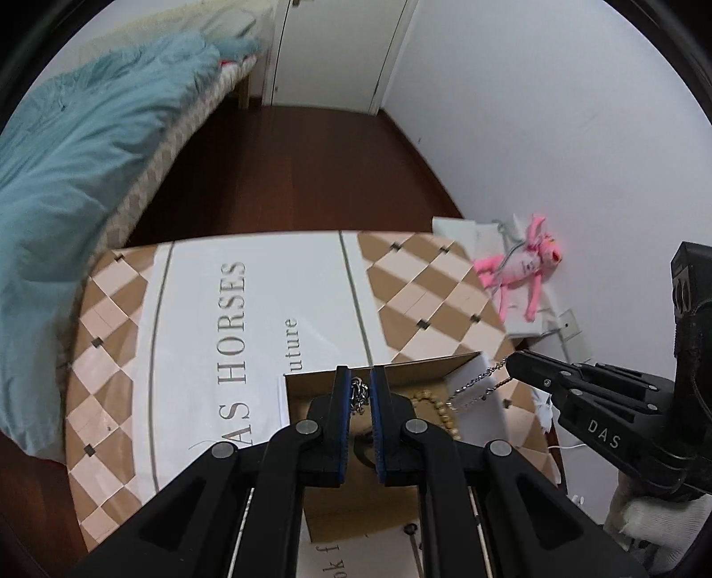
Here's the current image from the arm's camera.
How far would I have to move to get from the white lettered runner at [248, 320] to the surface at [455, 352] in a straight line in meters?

0.234m

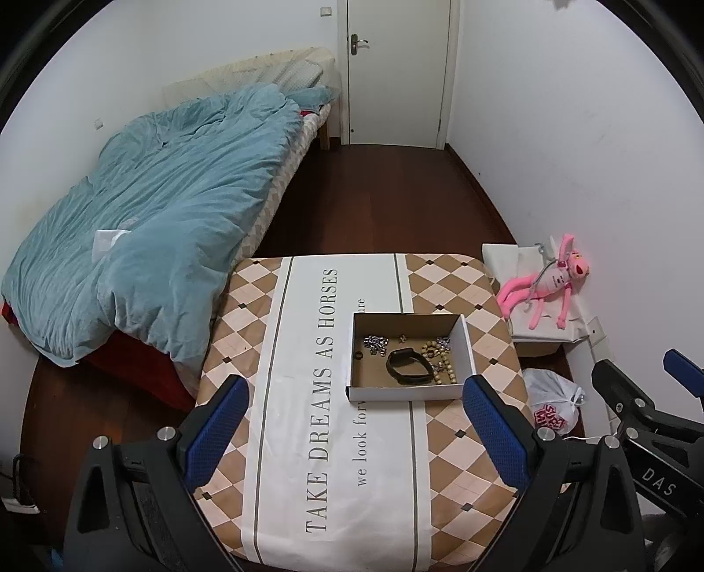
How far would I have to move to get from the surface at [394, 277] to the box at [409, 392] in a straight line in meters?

0.263m

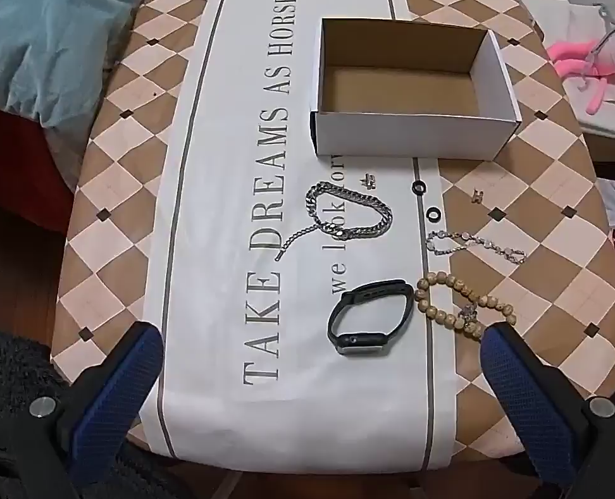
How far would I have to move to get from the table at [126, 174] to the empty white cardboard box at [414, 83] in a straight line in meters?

0.320m

